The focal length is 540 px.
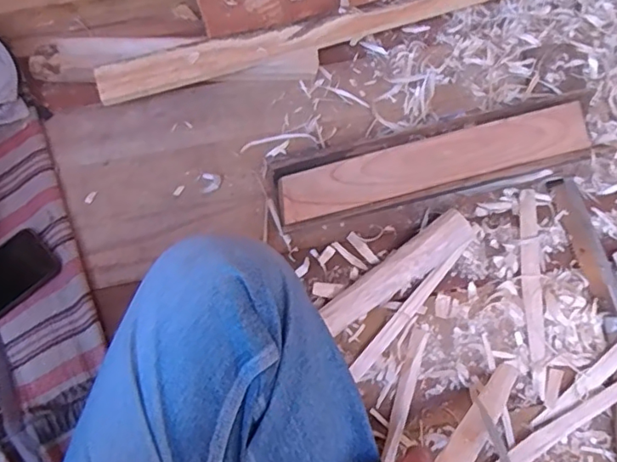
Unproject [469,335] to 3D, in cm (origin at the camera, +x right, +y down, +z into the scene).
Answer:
(18.8, 12.3, 63.3)

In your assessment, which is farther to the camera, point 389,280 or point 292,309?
point 389,280

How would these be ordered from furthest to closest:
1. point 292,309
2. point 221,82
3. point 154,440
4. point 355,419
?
1. point 221,82
2. point 355,419
3. point 292,309
4. point 154,440

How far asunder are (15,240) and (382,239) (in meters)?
0.45

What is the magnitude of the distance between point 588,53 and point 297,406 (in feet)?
2.19

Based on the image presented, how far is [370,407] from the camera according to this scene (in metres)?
0.61

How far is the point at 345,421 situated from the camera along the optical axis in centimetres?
48.2

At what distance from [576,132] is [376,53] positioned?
0.946 feet

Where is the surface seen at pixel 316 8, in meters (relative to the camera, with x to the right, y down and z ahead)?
(0.011, -0.311, 0.757)

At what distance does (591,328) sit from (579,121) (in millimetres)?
259

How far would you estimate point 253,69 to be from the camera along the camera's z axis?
72.1 centimetres

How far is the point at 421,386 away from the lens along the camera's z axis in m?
0.62

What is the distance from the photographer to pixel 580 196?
69.8cm

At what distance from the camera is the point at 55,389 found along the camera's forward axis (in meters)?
0.60

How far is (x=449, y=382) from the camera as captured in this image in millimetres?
618

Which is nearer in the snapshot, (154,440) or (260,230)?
(154,440)

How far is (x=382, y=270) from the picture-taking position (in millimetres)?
635

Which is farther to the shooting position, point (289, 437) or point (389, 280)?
point (389, 280)

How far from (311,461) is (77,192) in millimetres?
468

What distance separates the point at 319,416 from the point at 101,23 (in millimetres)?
659

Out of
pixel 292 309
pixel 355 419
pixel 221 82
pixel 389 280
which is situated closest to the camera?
pixel 292 309

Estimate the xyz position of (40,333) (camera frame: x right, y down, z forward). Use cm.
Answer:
(-31.0, 11.8, 62.6)

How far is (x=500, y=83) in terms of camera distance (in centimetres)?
75.4
